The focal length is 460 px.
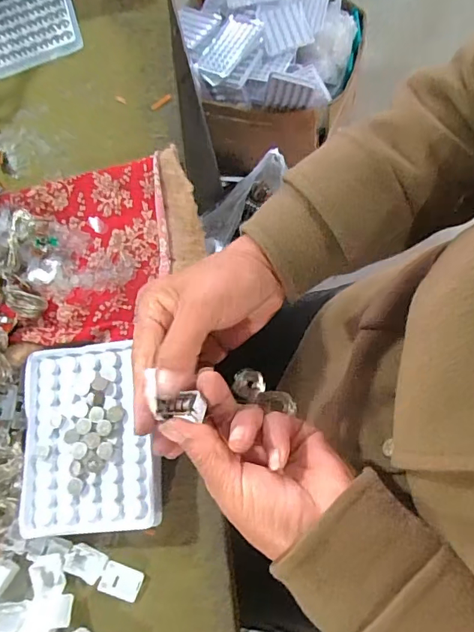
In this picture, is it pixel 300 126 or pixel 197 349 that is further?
pixel 300 126

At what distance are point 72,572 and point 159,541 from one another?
6.2 centimetres

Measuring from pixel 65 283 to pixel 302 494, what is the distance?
0.251 meters

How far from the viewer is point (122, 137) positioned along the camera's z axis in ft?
1.413

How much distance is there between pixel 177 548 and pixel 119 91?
1.328ft

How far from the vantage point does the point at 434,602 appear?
22.2 centimetres

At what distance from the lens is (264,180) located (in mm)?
1058

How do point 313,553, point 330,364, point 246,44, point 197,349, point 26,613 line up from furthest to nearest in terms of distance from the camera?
point 246,44
point 330,364
point 26,613
point 197,349
point 313,553

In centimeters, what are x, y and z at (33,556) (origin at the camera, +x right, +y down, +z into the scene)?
(-14.4, 17.0, 32.9)

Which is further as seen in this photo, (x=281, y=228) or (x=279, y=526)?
(x=281, y=228)

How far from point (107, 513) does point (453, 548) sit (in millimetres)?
216

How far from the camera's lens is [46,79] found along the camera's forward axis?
1.487 ft

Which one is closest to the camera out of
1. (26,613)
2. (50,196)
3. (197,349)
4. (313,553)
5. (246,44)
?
(313,553)

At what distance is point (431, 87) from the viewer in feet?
0.977

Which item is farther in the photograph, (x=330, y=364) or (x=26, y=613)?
(x=330, y=364)

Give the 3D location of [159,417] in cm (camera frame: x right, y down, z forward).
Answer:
(-4.6, 6.0, 27.2)

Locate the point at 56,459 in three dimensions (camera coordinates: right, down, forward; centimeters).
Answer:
(-12.7, 10.1, 32.6)

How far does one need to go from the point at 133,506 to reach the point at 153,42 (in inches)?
16.51

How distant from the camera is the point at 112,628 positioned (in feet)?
1.047

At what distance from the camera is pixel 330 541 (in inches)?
9.24

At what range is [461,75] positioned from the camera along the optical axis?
0.289m

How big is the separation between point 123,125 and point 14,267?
0.167m

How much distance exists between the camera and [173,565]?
32.6cm
